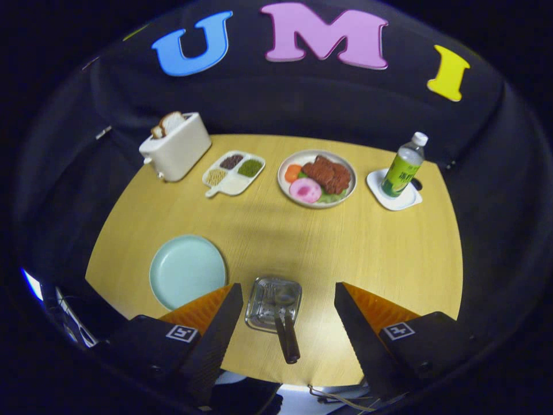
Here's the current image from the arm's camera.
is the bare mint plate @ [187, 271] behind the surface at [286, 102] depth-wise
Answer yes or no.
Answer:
No
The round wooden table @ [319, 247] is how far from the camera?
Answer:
Around 37.1 cm
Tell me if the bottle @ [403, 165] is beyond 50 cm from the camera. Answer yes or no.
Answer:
No
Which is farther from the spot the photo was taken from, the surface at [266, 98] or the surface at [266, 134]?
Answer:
The surface at [266, 134]
